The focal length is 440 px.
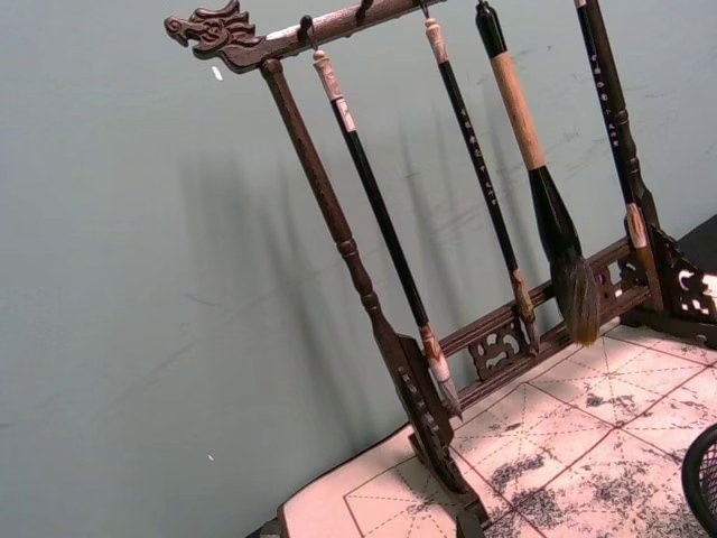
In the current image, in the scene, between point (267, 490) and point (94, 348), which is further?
point (267, 490)

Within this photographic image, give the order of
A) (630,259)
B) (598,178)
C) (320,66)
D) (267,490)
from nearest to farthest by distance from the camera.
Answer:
(320,66)
(630,259)
(267,490)
(598,178)

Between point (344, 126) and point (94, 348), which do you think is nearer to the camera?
point (344, 126)

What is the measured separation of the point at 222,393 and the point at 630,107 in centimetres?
48.9

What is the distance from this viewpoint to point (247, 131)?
0.348 m

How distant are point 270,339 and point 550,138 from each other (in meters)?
0.329

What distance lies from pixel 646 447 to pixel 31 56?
49.0 cm

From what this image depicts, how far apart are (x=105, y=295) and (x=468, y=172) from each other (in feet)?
1.064

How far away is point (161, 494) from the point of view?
1.223 ft

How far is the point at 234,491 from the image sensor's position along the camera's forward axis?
15.40 inches

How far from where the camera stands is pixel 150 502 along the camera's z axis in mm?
371

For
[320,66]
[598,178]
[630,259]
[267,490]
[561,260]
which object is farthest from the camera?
[598,178]

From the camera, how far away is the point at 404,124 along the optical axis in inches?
15.16

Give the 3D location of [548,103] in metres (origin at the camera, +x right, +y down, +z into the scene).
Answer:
(0.183, -0.154, 0.426)

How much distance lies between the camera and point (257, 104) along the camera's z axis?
0.347m

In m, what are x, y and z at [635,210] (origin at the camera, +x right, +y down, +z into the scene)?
(0.210, -0.040, 0.333)

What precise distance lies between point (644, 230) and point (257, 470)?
0.381 metres

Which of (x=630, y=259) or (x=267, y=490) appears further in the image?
(x=267, y=490)

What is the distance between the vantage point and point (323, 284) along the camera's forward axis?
0.385 m

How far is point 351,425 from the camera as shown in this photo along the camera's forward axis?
41.3 cm

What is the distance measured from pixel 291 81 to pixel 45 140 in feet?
0.599

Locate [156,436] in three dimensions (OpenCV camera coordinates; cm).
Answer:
(-16.9, 14.5, 36.3)

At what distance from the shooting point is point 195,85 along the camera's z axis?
1.092 feet
